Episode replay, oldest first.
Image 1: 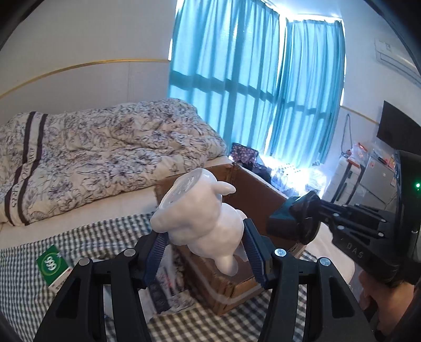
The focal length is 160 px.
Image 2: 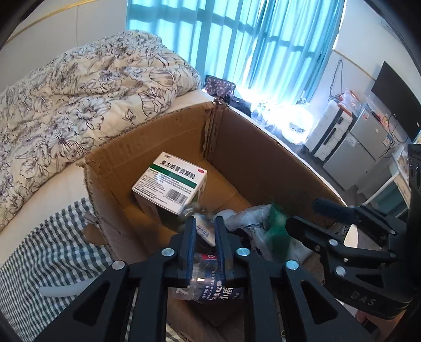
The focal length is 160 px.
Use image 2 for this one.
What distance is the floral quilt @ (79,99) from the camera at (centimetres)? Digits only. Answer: 31.8
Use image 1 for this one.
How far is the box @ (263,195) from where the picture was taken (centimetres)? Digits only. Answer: 35.9
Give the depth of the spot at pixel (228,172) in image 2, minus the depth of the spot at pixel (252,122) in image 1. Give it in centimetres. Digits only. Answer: -163.0
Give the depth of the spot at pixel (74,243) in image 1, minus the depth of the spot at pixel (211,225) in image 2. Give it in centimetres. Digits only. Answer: 10.7
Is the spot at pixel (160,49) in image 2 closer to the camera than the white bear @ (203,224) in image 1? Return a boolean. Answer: false
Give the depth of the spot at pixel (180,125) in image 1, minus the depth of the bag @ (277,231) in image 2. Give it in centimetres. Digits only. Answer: 55.8
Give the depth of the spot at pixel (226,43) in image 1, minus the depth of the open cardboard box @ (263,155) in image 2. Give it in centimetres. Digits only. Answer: 94.9
